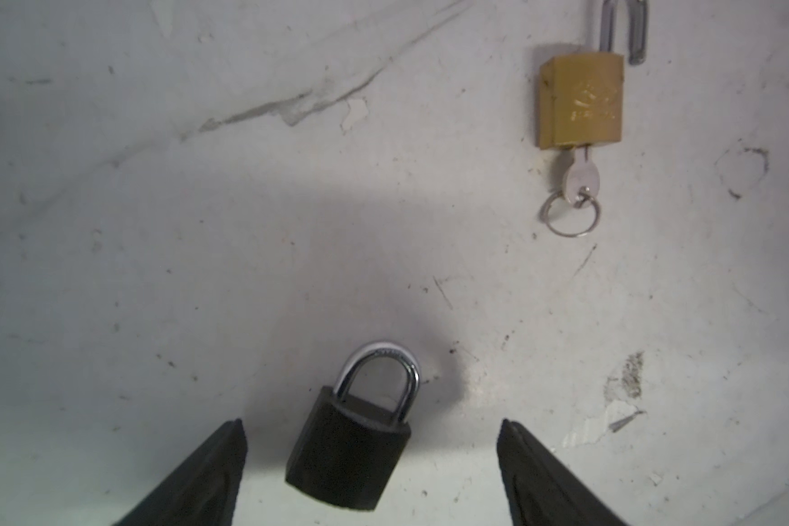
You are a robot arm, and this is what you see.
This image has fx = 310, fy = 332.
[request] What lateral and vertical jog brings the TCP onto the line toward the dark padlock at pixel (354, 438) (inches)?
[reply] 0.2 to the left, 0.1 up
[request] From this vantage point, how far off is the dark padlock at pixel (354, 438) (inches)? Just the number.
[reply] 3.7
